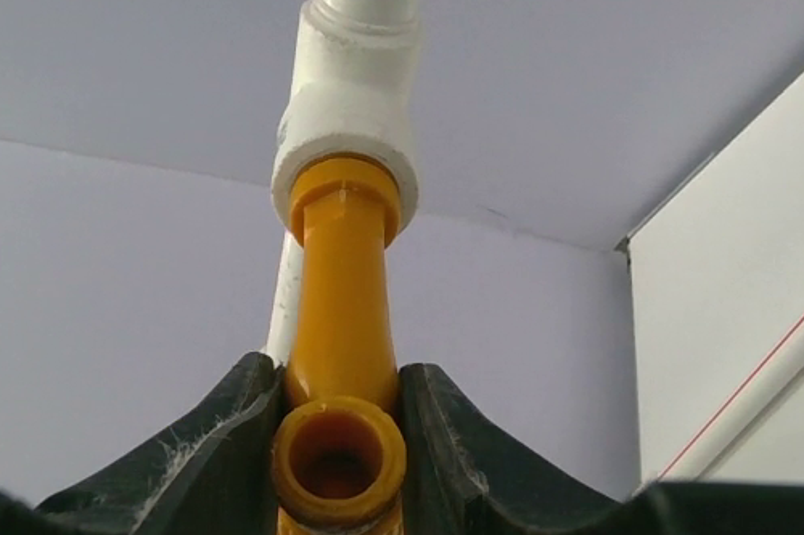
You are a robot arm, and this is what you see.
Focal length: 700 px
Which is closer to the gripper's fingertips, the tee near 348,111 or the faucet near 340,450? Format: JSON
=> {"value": "faucet"}
